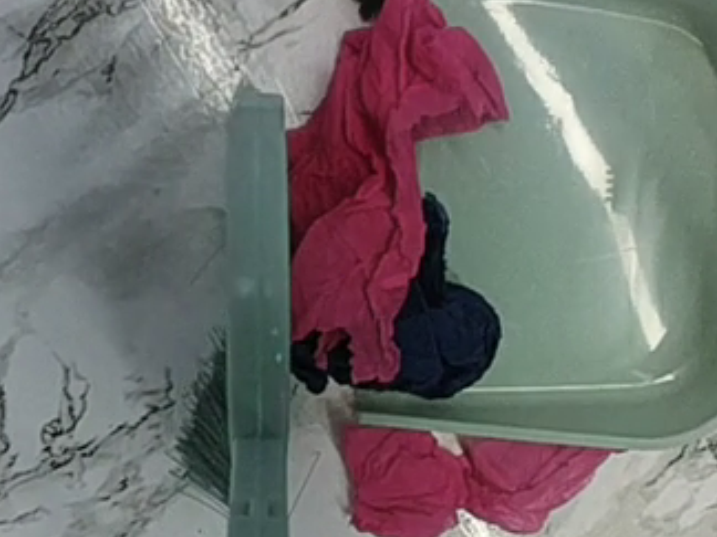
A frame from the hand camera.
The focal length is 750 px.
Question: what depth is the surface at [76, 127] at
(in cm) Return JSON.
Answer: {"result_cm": 20.6}

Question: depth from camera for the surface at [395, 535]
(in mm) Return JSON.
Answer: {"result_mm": 240}

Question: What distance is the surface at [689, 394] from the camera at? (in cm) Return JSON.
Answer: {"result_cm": 22.1}

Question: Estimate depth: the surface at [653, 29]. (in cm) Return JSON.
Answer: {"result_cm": 21.5}

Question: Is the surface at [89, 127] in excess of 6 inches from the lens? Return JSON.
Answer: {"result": true}

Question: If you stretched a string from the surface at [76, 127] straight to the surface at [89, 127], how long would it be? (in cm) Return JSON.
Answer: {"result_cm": 0.4}

